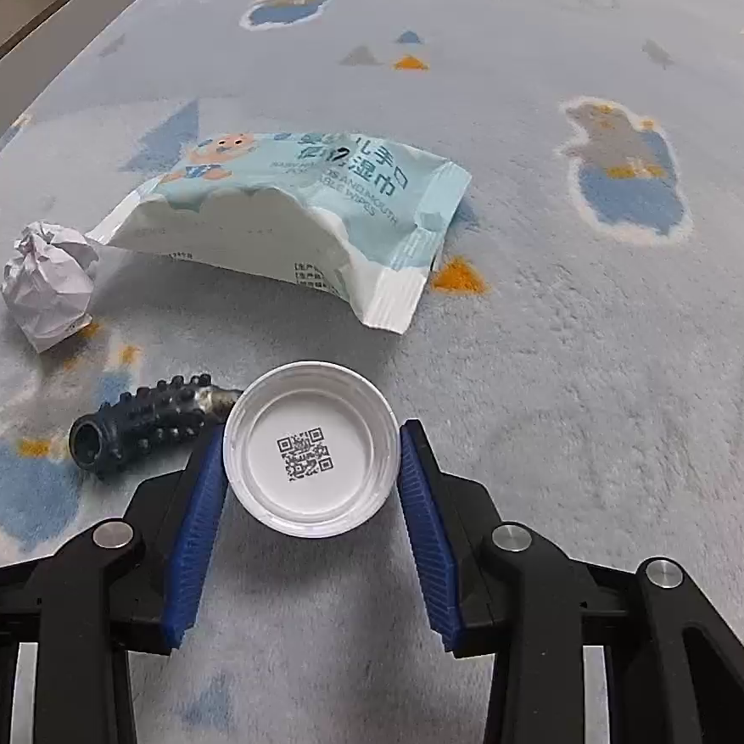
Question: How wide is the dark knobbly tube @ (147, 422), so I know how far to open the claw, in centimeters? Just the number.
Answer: 1.9

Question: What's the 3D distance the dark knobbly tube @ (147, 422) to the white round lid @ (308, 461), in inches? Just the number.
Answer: 1.9

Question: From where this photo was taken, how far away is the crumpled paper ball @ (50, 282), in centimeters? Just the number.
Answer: 16.1

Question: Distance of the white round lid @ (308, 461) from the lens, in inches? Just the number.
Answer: 4.7

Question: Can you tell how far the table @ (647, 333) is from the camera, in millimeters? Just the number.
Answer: 139

